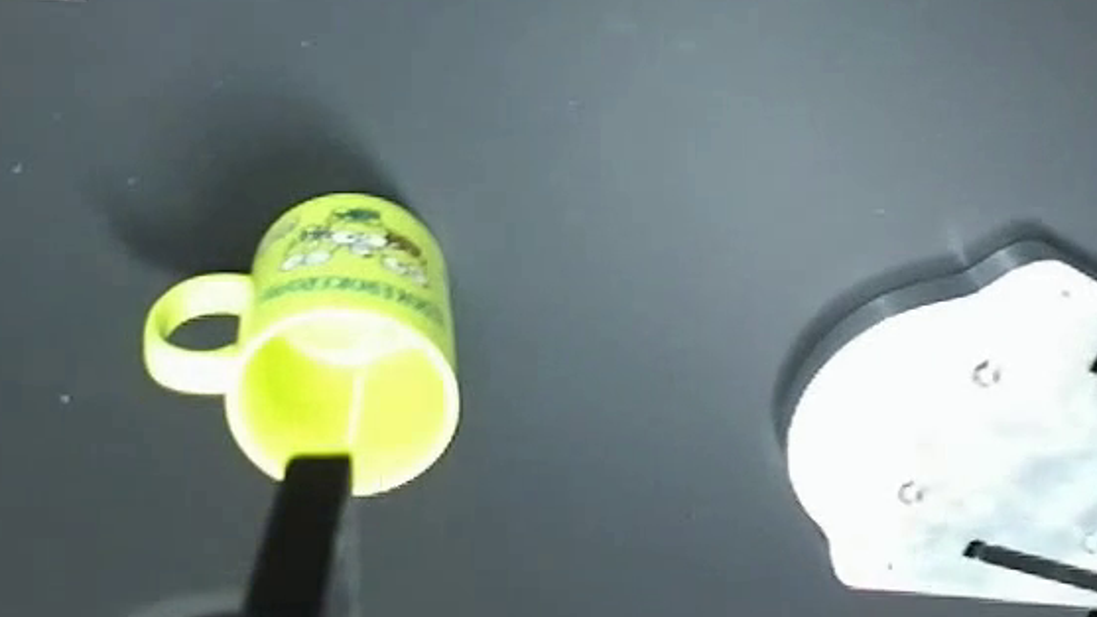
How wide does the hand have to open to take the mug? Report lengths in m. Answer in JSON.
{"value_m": 0.101}

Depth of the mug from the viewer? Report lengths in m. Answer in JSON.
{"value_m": 0.574}

